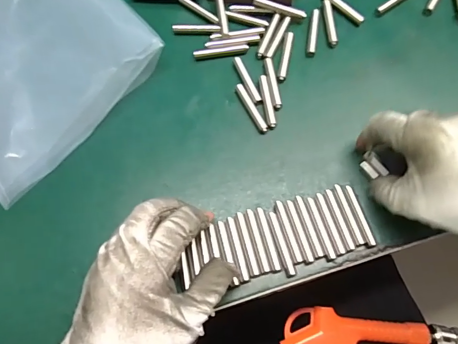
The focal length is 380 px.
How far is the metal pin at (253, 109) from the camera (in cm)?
32.0
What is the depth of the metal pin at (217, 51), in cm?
33.7
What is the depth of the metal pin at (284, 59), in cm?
33.4
